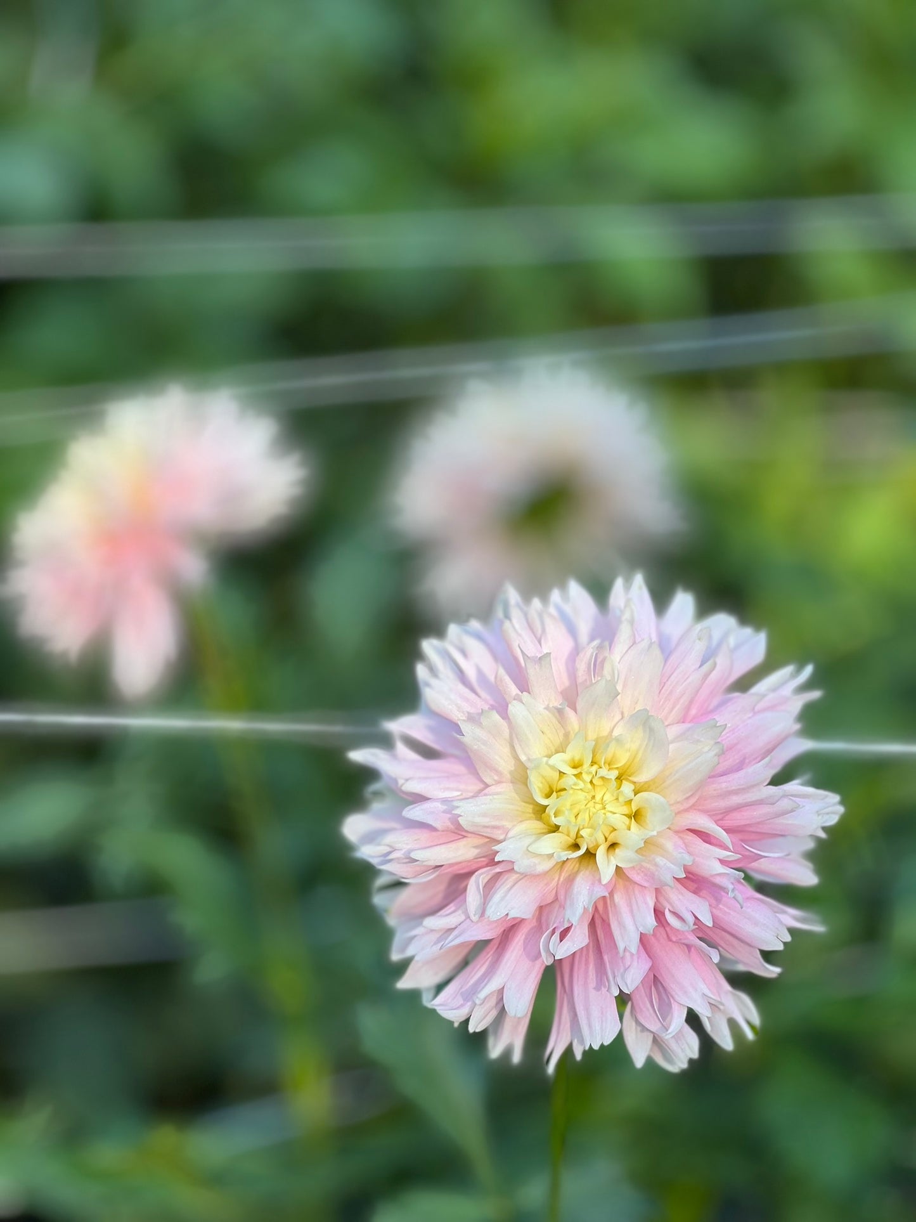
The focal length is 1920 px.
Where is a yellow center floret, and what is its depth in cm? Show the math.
Pixel: (595, 804)
Opposite edges: (540, 759), (643, 845)
Apparent size = √((643 - 540)² + (845 - 759)²) = 134 px
Real size ≈ 3.0 cm
Depth = focal length × real size / apparent size = 1920 × 3.0 / 134 = 43.0 cm
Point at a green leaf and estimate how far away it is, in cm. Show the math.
Pixel: (430, 1073)
Opposite edges: (381, 1004), (491, 1181)
Apparent size = √((491 - 381)² + (1181 - 1004)²) = 208 px
Real size ≈ 5.9 cm
Depth = focal length × real size / apparent size = 1920 × 5.9 / 208 = 54.5 cm
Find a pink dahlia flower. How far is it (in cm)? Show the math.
Pixel: (594, 822)
Opposite edges: (549, 1065), (641, 581)
Apparent size = √((641 - 549)² + (1065 - 581)²) = 493 px
Real size ≈ 10.8 cm
Depth = focal length × real size / apparent size = 1920 × 10.8 / 493 = 42.1 cm
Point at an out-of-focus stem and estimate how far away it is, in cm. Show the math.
Pixel: (271, 900)
Opposite edges: (208, 606), (320, 1149)
Apparent size = √((320 - 208)² + (1149 - 606)²) = 554 px
Real size ≈ 18.9 cm
Depth = focal length × real size / apparent size = 1920 × 18.9 / 554 = 65.5 cm
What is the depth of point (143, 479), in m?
0.669
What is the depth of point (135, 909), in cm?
80.4
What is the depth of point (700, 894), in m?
0.417
